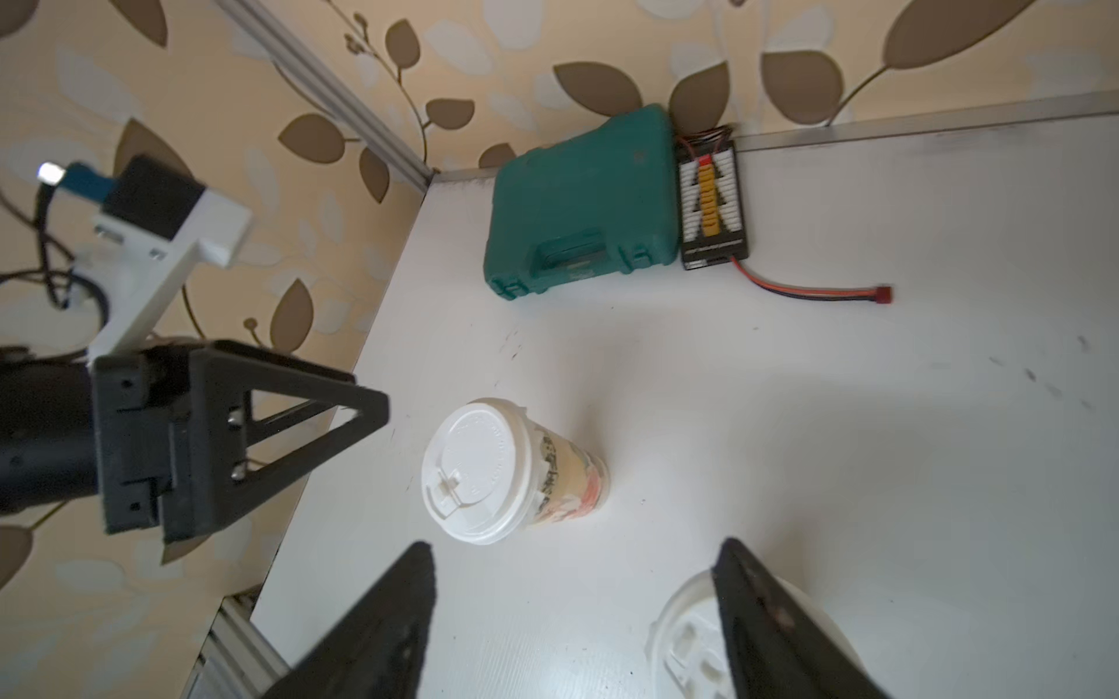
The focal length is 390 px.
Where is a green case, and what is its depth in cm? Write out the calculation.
Position in the image: (584, 219)
Edges: (491, 222), (675, 181)
Span in pixels = √((675 − 491)² + (222 − 181)²) = 189 px
Actual span ≈ 24.5 cm
Depth = focal length × actual span / span in pixels = 390 × 24.5 / 189 = 50.6 cm
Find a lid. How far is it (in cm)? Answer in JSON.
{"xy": [475, 472], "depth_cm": 27.0}
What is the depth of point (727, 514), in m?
0.342
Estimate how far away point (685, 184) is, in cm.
46.1
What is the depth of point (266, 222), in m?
0.588
